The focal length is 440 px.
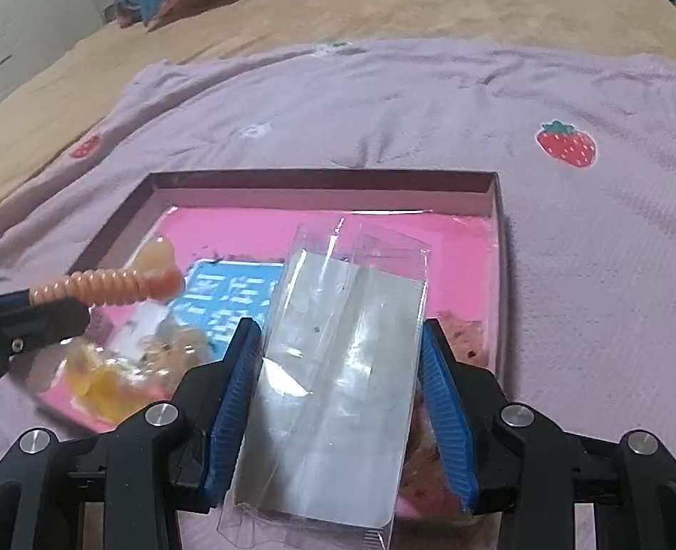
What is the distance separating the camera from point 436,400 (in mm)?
98

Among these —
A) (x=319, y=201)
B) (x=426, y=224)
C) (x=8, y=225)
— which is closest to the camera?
(x=426, y=224)

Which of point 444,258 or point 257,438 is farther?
point 444,258

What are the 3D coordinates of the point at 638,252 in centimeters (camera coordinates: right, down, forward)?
(20.7, -1.0, 25.2)

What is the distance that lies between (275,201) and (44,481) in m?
0.314

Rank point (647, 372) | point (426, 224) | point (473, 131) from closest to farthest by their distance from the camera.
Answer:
point (647, 372) → point (426, 224) → point (473, 131)

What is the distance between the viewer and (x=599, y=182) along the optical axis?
0.994ft

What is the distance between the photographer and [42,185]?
0.440 m

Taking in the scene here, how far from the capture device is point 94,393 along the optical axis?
236 millimetres

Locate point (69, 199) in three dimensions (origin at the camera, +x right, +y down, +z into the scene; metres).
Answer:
(-0.294, -0.074, 0.411)

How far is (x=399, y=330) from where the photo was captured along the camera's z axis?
11.7cm

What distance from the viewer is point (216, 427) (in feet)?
0.256

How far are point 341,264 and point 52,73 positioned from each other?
4.770 feet

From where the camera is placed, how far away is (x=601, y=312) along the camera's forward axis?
23.2cm

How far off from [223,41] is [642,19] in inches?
32.87

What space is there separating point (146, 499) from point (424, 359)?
78 millimetres

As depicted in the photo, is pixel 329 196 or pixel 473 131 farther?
pixel 473 131

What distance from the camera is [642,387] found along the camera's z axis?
195 mm

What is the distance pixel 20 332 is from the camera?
0.459ft

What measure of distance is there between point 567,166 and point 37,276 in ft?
1.636

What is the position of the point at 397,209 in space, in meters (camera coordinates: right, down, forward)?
(0.045, -0.049, 0.326)

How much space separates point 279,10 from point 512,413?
1.044 metres
